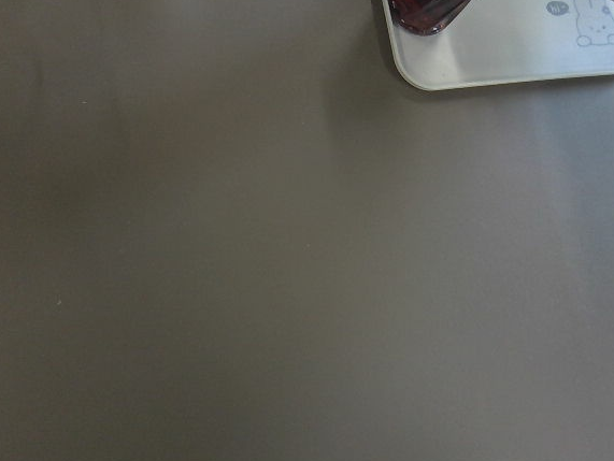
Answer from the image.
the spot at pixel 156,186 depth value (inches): 15.7
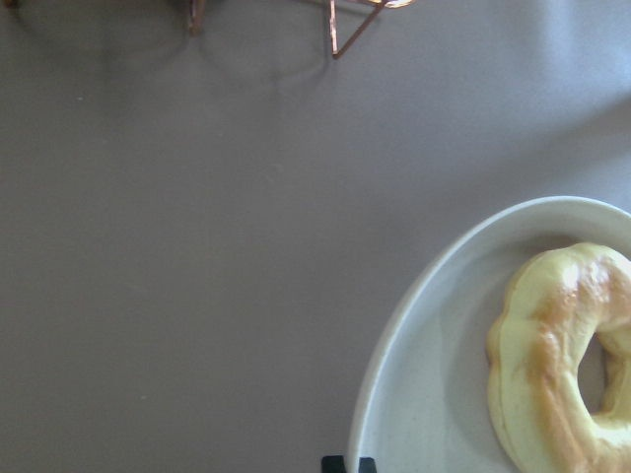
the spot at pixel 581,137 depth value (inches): 12.6
